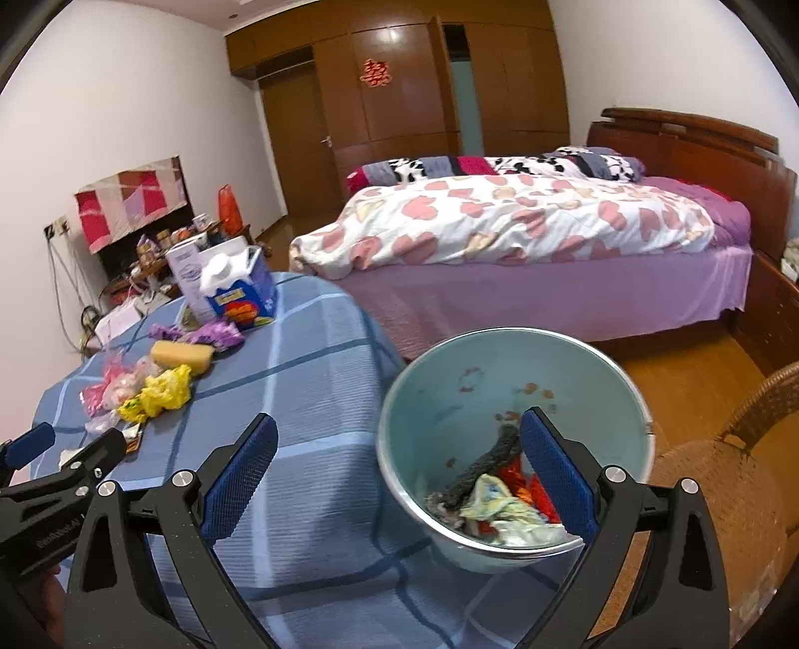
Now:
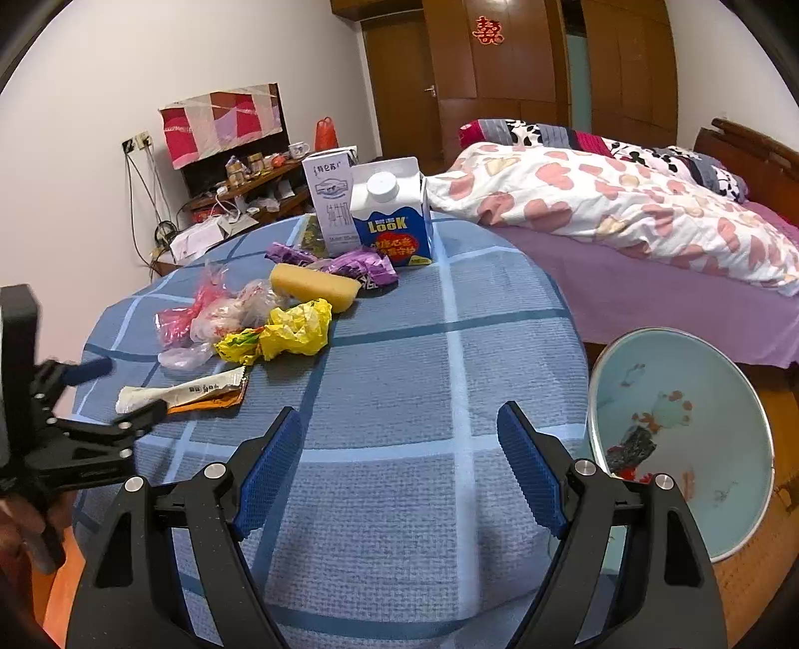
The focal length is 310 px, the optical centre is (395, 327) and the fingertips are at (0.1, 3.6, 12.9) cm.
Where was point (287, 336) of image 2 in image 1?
[155, 395]
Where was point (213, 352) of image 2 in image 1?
[119, 416]
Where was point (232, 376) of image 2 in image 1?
[131, 431]
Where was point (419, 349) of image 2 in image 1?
[248, 392]
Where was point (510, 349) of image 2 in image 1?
[309, 380]
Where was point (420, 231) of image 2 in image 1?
[255, 297]
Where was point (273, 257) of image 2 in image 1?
[155, 336]
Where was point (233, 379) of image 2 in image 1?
[131, 433]
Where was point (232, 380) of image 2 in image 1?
[131, 434]
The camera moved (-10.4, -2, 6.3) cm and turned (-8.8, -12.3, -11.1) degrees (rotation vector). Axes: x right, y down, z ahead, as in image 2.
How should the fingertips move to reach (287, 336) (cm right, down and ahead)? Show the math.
Match in image 1: (155, 395)
Lens distortion: too large to triangulate
Estimated depth ≈ 21.4 cm
Right of the camera ≈ -7.8 cm
Down from the camera ≈ 0.7 cm
From the fingertips = (right, down, depth) - fingertips = (-7.8, 0.7, 21.4) - (0.1, 3.6, 12.9) = (-7.9, -2.9, 8.5) cm
If I closed now, would that point be between the fingertips? no
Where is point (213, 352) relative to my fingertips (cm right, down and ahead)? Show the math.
Match in image 1: (119, 416)
Lens distortion: too large to triangulate
Estimated depth ≈ 25.2 cm
Right of the camera ≈ -16.9 cm
Down from the camera ≈ 2.3 cm
From the fingertips = (right, down, depth) - fingertips = (-16.9, 2.3, 25.2) - (0.1, 3.6, 12.9) = (-17.0, -1.3, 12.3) cm
If I closed now, would that point be between the fingertips? no
